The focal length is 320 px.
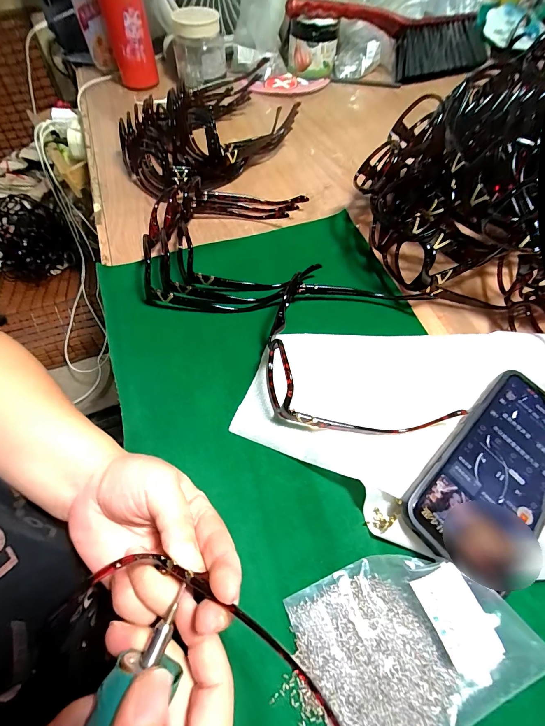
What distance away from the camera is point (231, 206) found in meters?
0.398

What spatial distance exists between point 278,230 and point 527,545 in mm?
369

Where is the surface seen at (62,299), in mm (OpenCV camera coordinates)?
(-529, -159, 793)

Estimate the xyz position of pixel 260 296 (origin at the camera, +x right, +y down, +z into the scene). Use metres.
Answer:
(-0.013, -0.069, 0.333)

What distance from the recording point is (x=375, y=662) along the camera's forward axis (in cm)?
19.6

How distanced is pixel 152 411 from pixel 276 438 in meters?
0.108

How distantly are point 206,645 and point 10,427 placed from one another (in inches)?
7.45

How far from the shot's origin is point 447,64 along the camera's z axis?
602 mm

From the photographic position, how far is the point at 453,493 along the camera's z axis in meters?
0.229

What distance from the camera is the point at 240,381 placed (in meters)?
0.288

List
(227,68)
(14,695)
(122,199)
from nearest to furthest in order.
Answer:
(14,695)
(122,199)
(227,68)

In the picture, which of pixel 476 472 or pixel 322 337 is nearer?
pixel 476 472

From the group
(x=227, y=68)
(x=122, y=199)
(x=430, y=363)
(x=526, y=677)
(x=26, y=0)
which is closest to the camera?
(x=526, y=677)

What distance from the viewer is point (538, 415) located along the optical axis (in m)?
0.265

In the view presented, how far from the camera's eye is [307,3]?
527mm

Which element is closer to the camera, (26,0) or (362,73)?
(362,73)

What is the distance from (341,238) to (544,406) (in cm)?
26.0

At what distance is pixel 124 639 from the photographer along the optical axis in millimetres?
161

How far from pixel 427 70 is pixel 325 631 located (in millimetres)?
851

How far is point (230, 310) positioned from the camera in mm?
325

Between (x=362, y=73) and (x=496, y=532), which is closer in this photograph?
(x=496, y=532)

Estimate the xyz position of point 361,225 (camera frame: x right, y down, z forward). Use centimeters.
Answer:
(11.1, -17.4, 40.6)

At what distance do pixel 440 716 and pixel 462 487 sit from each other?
12.8 cm
